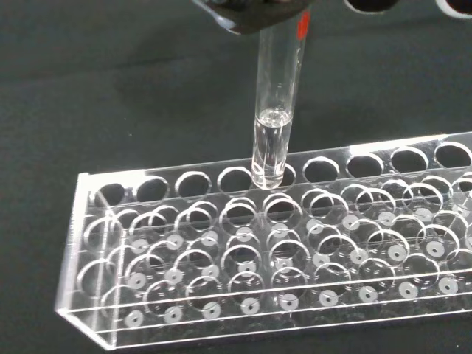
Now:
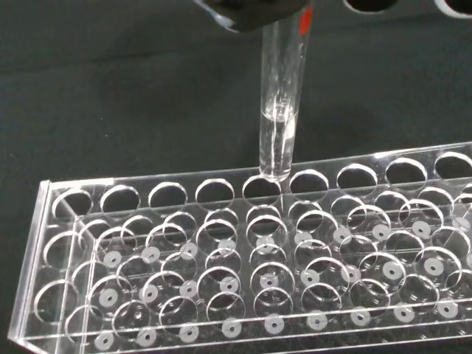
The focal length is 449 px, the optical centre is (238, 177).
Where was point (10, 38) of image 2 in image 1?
[37, 46]
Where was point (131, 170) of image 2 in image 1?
[155, 164]
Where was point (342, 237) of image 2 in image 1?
[350, 224]
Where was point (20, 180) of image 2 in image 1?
[52, 176]
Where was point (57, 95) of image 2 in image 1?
[83, 98]
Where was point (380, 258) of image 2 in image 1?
[385, 240]
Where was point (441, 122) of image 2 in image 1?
[442, 117]
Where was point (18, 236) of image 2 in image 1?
[53, 226]
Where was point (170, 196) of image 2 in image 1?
[191, 189]
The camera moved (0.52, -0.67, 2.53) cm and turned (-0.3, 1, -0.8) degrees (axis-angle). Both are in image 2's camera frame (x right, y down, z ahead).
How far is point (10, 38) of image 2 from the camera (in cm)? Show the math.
Match in image 1: (37, 46)
Lens distortion: small
Without the rotation = (37, 46) rotated by (0.3, -1, 0.8) degrees = (29, 40)
Parallax in x = 29 − 10 = 19 px
Pixels from centre = 29 − 238 = -209 px
Depth = (focal length × move right − pixels from centre × move ahead) ÷ parallax = (449 × 0.52 − (-209) × 2.53) ÷ 19 = (233.48 − (-528.77)) ÷ 19 = 762.25 ÷ 19 = 40.1 cm
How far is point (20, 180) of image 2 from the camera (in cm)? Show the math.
Match in image 1: (52, 176)
Lens distortion: small
Without the rotation = (52, 176) rotated by (0.3, -1, 0.8) degrees = (43, 171)
Parallax in x = 43 − 20 = 23 px
Pixels from centre = 43 − 238 = -195 px
Depth = (focal length × move right − pixels from centre × move ahead) ÷ parallax = (449 × 0.52 − (-195) × 2.53) ÷ 23 = (233.48 − (-493.35)) ÷ 23 = 726.83 ÷ 23 = 31.6 cm
